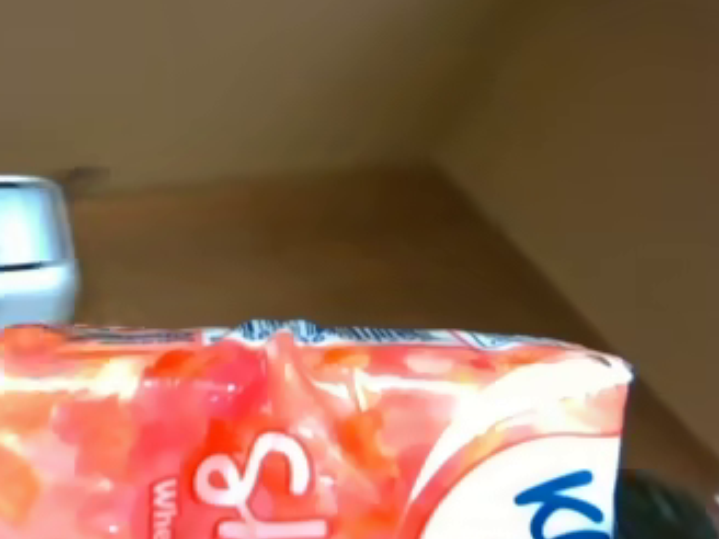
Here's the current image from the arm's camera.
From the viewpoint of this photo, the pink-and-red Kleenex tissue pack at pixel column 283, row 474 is 73 mm away.
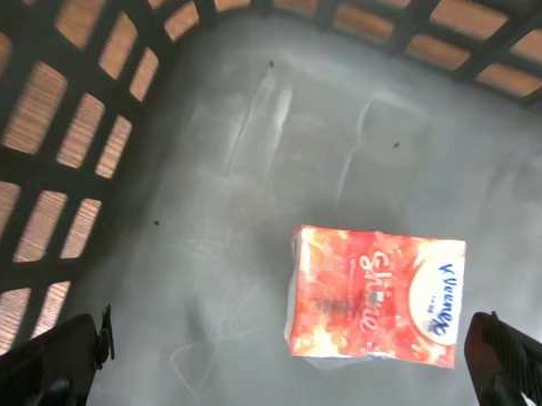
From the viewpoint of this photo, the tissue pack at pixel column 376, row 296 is 145 mm away.
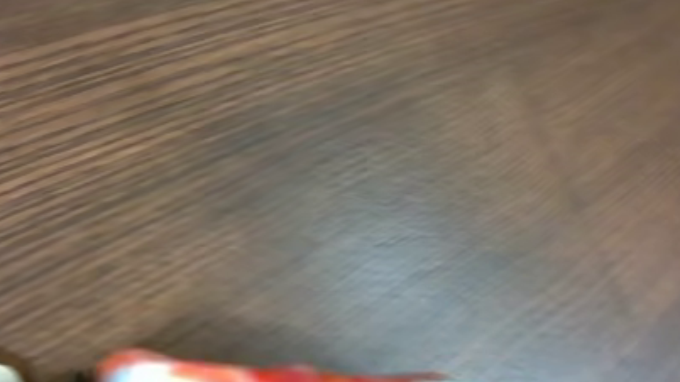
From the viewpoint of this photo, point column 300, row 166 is 140 mm away.
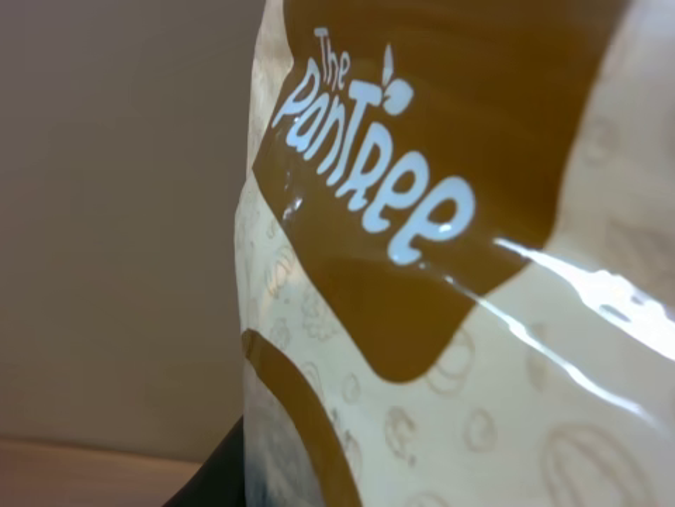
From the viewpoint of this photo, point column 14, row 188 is 396 mm away.
